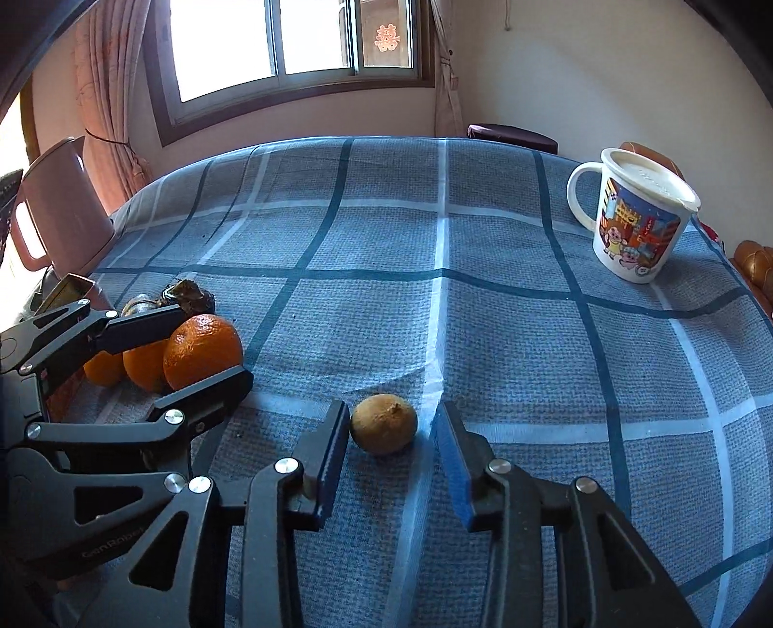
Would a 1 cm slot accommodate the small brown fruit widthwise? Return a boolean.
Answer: False
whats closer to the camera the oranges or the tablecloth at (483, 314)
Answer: oranges
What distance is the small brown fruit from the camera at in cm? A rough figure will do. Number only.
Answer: 11
